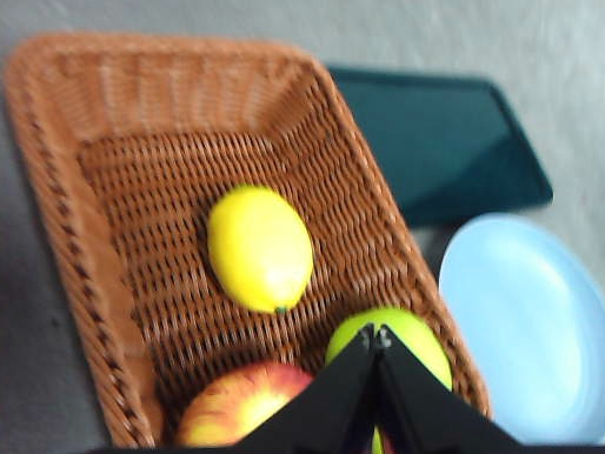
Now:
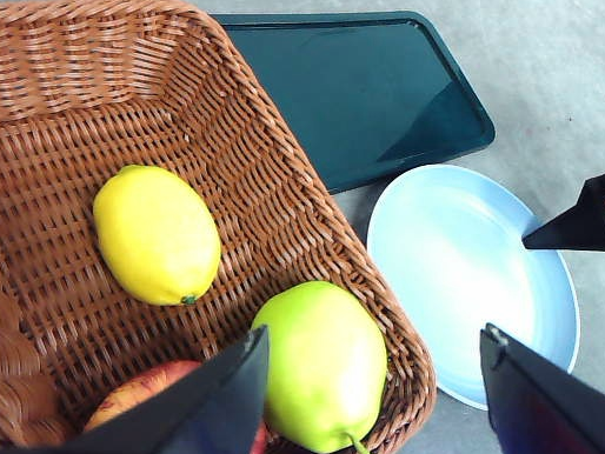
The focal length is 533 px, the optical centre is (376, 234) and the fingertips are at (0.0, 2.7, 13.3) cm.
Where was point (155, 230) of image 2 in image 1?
[264, 244]
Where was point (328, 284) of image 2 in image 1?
[402, 312]
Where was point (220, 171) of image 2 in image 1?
[311, 199]
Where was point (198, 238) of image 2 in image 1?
[297, 256]
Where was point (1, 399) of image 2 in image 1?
[127, 372]
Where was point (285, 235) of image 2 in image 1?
[363, 264]
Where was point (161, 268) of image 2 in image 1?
[263, 279]
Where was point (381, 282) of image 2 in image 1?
[448, 319]
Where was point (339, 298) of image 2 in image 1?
[414, 325]
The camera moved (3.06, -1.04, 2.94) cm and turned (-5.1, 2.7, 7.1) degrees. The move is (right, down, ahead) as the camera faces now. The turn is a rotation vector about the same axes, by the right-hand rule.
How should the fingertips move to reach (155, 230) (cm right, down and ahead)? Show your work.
Match in image 1: (264, 244)
Lens distortion: small
With the camera's turn undone = (264, 244) rotated by (5.1, -2.7, -7.1) degrees = (237, 212)
Shift in x = 237 − 155 = 82 px
Pixels from centre = 237 − 376 = -139 px
Depth = (focal length × move right − pixels from centre × move ahead) / shift = (533 × 3.06 − (-139) × 2.94) / 82 = (1630.98 − (-408.66)) / 82 = 2039.64 / 82 = 24.9 cm
Right of the camera = (x − centre x) × depth / focal length = (155 − 376) × 24.9 / 533 = -10.3 cm
Down from the camera = (y − centre y) × depth / focal length = (230 − 234) × 24.9 / 533 = -0.2 cm
Offset = (right, down, depth) − fingertips = (-10.3, -0.2, 24.9) − (0.0, 2.7, 13.3) = (-10.3, -2.9, 11.6) cm
Between the fingers? no
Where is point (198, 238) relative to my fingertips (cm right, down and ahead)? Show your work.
Match in image 1: (297, 256)
Lens distortion: small
With the camera's turn undone = (297, 256) rotated by (5.1, -2.7, -7.1) degrees = (272, 220)
Shift in x = 272 − 198 = 74 px
Pixels from centre = 272 − 376 = -104 px
Depth = (focal length × move right − pixels from centre × move ahead) / shift = (533 × 3.06 − (-104) × 2.94) / 74 = (1630.98 − (-305.76)) / 74 = 1936.74 / 74 = 26.2 cm
Right of the camera = (x − centre x) × depth / focal length = (198 − 376) × 26.2 / 533 = -8.7 cm
Down from the camera = (y − centre y) × depth / focal length = (238 − 234) × 26.2 / 533 = 0.2 cm
Offset = (right, down, depth) − fingertips = (-8.7, 0.2, 26.2) − (0.0, 2.7, 13.3) = (-8.7, -2.5, 12.9) cm
Between the fingers? no
